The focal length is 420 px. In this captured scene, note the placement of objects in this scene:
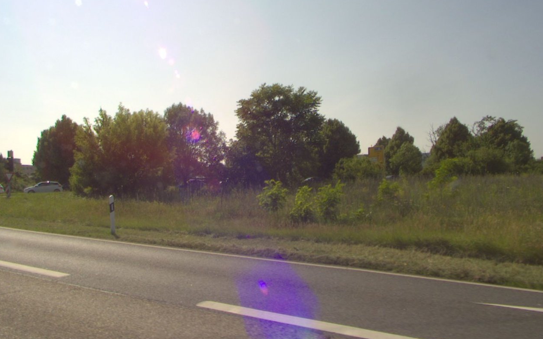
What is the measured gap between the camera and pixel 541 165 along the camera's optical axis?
63405 millimetres

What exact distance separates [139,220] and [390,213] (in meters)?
8.63

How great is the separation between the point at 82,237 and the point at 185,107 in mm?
30783

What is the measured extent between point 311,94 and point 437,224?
28.9m

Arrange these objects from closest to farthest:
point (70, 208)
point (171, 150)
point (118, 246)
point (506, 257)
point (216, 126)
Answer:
point (506, 257)
point (118, 246)
point (70, 208)
point (171, 150)
point (216, 126)

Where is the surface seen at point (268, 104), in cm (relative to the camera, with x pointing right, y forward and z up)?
(-35, 3766, 550)

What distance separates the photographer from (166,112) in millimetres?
39126

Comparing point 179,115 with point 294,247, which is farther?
point 179,115

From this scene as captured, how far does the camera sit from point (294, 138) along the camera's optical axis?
36837 millimetres

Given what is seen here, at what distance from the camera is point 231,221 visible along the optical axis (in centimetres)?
1405

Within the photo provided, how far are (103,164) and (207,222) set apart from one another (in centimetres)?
2019

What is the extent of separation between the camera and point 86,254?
8489 mm

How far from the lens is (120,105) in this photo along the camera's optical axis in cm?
3411

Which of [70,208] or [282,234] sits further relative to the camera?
[70,208]

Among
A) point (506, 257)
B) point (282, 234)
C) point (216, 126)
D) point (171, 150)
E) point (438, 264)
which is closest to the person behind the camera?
point (438, 264)

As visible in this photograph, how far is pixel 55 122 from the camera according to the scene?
5717cm

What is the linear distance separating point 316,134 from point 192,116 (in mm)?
11482

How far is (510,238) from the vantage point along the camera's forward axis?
924 centimetres

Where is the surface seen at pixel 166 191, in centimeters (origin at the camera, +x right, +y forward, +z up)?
(-755, 2951, -152)

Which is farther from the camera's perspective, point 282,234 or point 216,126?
point 216,126

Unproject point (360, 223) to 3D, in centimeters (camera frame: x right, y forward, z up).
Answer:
(261, 1290, -154)

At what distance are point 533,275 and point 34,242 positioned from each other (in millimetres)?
10803

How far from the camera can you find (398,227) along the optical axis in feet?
34.9
